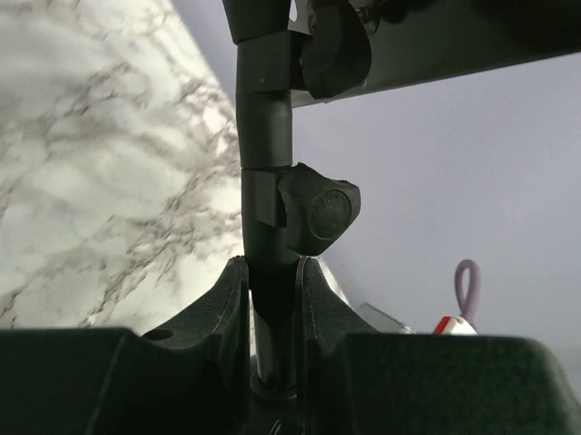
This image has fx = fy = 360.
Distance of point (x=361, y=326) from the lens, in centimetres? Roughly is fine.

8

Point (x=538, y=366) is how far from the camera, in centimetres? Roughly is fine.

3

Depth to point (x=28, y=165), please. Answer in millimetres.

268

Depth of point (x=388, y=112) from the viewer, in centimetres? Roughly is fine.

52

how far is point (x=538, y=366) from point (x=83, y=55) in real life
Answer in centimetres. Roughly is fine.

44

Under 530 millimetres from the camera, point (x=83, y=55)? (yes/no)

Yes

